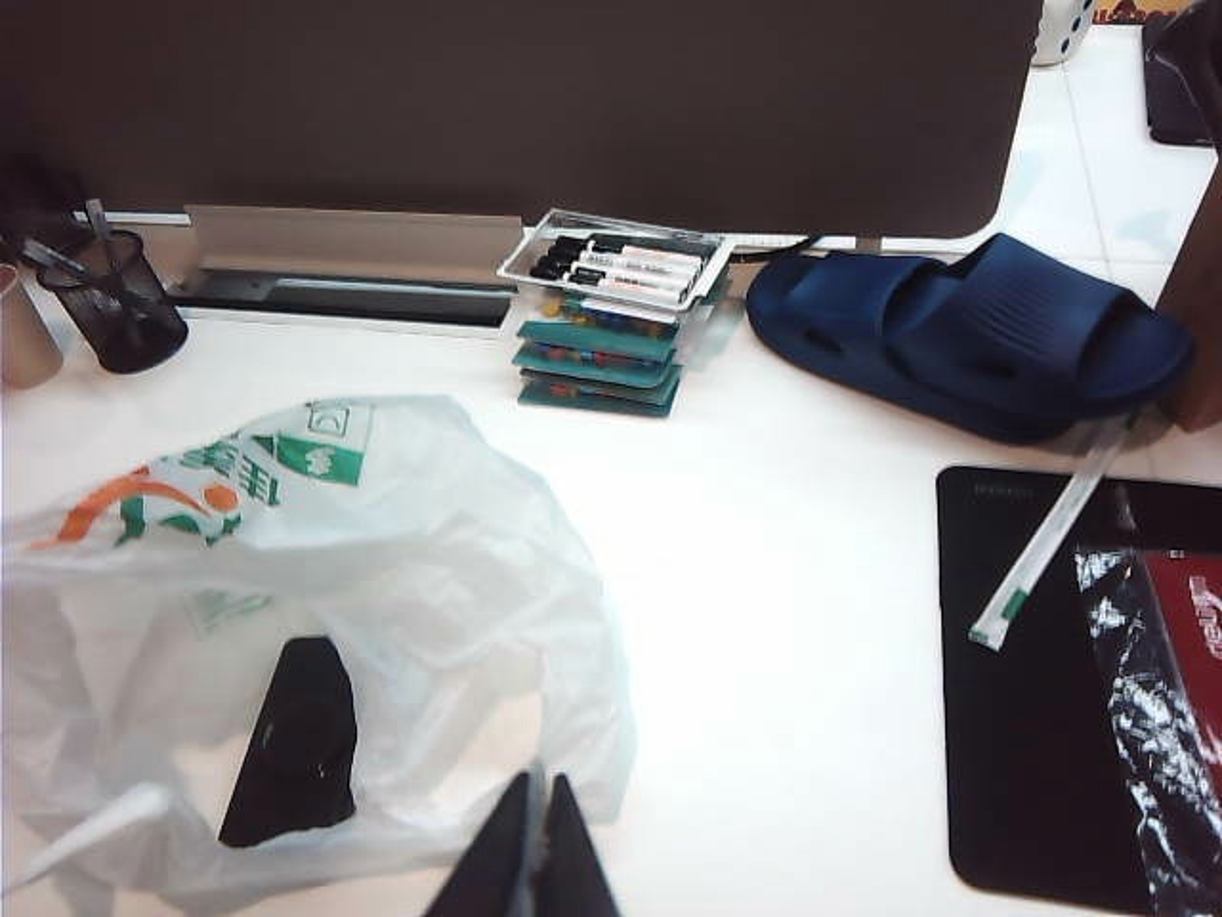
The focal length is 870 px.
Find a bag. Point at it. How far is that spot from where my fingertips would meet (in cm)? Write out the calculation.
Where the fingertips would meet: pixel (540, 794), depth ≈ 9.6 cm
Bag: pixel (363, 524), depth ≈ 47.4 cm
Forward = object depth - fingertip depth = 47.4 - 9.6 = 37.8 cm
Right of the fingertips ≈ -13.2 cm
Down from the fingertips ≈ 0.0 cm
Distance = sqrt(forward^2 + right^2 + down^2) = sqrt(37.8^2 + (-13.2)^2 + 0.0^2) = 40.0 cm
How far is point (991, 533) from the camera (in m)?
0.572
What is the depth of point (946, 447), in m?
0.633
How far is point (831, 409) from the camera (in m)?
0.673
